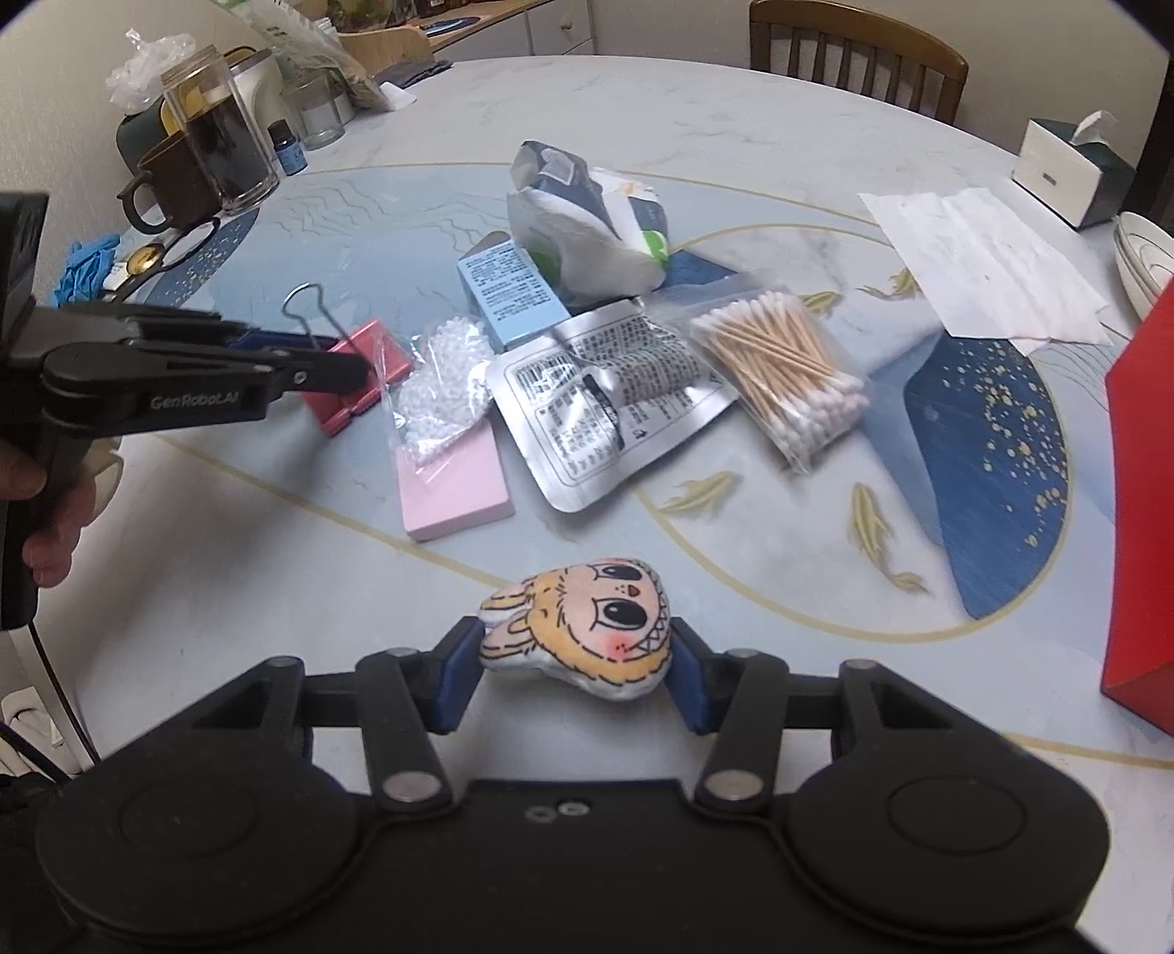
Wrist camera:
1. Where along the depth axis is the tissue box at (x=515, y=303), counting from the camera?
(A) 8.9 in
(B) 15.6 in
A
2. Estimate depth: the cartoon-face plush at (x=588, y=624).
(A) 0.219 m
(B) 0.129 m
B
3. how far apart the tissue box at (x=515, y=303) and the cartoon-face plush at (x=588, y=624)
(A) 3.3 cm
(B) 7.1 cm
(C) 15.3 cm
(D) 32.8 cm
C
